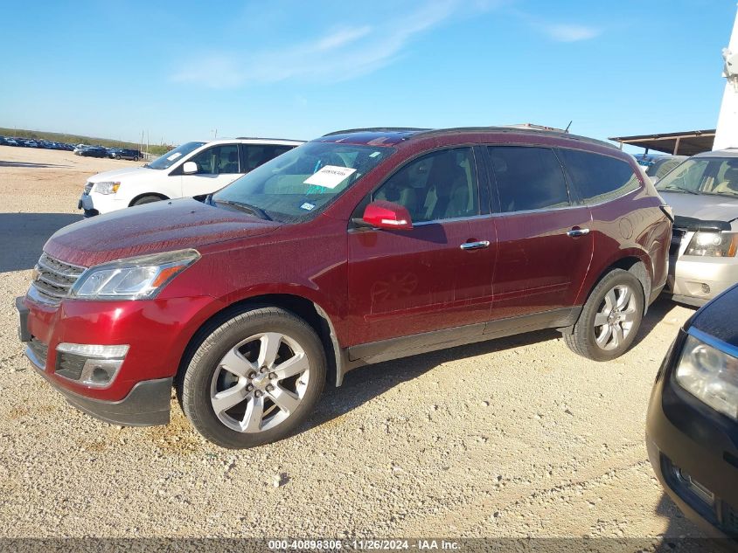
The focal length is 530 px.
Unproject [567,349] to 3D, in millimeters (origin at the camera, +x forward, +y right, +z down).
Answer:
(4658, 1746, 640)

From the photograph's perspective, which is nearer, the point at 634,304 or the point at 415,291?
the point at 415,291

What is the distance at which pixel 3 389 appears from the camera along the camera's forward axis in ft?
11.2

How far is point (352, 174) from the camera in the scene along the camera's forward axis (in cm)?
334

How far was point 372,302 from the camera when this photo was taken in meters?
3.20

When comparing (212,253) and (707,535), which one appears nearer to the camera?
(707,535)

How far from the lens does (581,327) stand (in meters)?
4.26

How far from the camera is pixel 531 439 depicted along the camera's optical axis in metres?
3.19

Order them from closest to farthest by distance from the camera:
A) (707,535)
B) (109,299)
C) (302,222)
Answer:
(707,535) < (109,299) < (302,222)

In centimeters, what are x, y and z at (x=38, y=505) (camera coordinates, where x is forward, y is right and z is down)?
(243, -152, 106)

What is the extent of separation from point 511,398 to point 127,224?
2.76m

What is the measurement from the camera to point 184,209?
3536 mm

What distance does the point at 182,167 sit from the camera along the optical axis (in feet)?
28.9

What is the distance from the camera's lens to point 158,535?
2.31 meters

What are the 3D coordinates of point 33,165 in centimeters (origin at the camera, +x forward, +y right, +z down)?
(3006, -1910, -632)

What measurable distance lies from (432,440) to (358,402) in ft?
2.03

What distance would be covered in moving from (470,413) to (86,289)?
238cm

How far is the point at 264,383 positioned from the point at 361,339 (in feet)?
2.15

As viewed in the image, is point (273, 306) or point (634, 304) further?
point (634, 304)

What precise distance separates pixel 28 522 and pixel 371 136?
3.02m

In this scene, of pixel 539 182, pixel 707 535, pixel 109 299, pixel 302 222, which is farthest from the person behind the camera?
pixel 539 182

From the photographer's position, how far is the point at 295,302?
10.0ft

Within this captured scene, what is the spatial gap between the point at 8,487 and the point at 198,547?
41.6 inches
